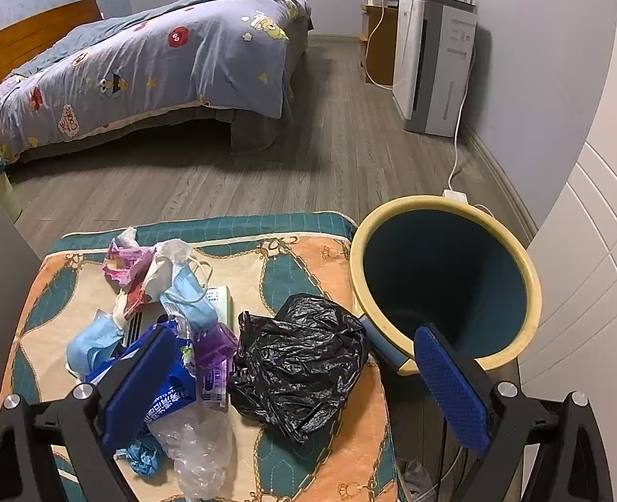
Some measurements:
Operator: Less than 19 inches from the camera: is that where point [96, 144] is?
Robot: no
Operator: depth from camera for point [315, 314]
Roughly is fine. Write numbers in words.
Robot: eleven inches
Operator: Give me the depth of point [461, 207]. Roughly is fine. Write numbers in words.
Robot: fifteen inches
